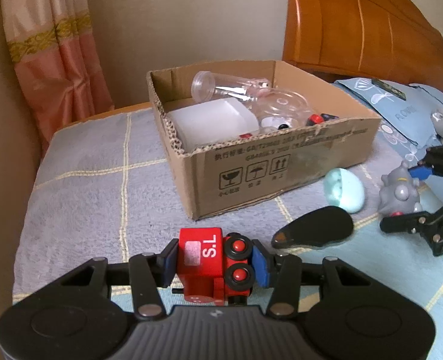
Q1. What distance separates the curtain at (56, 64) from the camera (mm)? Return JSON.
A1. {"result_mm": 375}

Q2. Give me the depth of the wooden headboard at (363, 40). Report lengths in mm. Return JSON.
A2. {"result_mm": 706}

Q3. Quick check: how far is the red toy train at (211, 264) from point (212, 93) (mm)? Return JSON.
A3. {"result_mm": 272}

